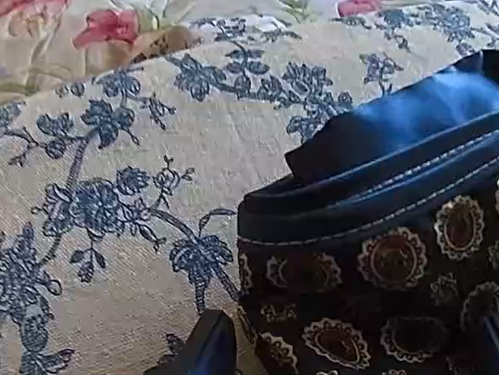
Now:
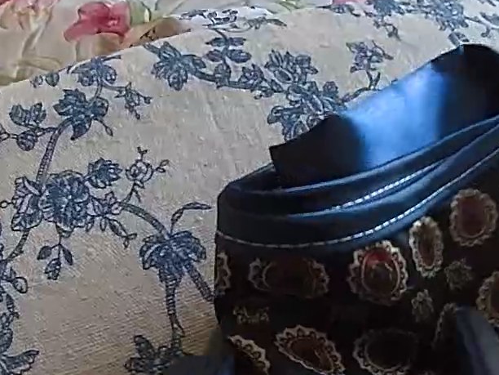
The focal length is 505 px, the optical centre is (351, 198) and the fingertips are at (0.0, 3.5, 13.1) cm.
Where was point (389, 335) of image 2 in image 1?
[408, 322]
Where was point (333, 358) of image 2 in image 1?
[360, 347]
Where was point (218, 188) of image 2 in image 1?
[241, 194]
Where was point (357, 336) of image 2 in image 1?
[382, 323]
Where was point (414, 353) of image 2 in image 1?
[442, 336]
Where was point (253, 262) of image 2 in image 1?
[270, 261]
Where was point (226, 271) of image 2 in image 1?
[247, 271]
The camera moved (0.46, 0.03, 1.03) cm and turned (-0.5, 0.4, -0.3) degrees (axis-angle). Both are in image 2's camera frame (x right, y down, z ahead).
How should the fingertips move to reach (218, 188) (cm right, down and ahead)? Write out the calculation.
Match in image 1: (241, 194)
Lens distortion: too large to triangulate
Depth by eye ≈ 15.6 cm
Right of the camera = (x − centre x) × depth / focal length = (218 − 351) × 15.6 / 505 = -4.1 cm
Down from the camera = (y − centre y) × depth / focal length = (188 − 198) × 15.6 / 505 = -0.3 cm
Offset = (right, down, depth) − fingertips = (-4.1, -0.3, 15.6) − (0.0, 3.5, 13.1) = (-4.1, -3.8, 2.5) cm
Between the fingers? no
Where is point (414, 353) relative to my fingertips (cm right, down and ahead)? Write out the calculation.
Match in image 1: (442, 336)
Lens distortion: too large to triangulate
Depth by eye ≈ 12.5 cm
Right of the camera ≈ 1.6 cm
Down from the camera ≈ 4.0 cm
Offset = (right, down, depth) − fingertips = (1.6, 4.0, 12.5) − (0.0, 3.5, 13.1) = (1.6, 0.5, -0.6) cm
Between the fingers? yes
